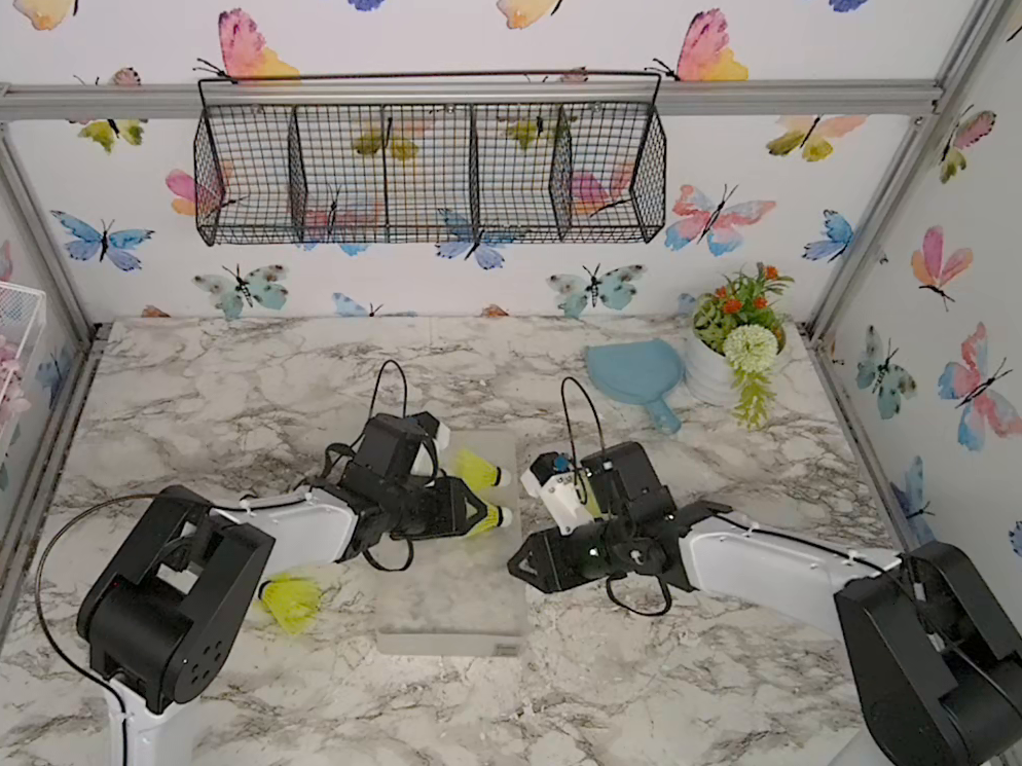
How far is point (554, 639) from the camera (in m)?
0.92
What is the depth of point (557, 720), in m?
0.86
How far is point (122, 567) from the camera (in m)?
0.54
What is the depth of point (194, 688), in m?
0.53
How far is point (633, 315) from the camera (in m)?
1.25
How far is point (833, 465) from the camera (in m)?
1.07
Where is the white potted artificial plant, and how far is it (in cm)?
(739, 330), 101.9 cm
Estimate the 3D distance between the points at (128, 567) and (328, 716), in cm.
41.0
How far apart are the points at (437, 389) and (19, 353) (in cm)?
59.5
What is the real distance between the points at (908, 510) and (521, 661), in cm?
59.7
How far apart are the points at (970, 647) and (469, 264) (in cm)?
82.0
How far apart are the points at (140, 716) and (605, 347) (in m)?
0.89
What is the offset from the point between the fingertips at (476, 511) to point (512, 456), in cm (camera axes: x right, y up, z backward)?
5.1, 6.6, -5.0
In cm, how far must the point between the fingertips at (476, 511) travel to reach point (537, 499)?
11.7
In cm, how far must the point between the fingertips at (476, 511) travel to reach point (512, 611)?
12.7
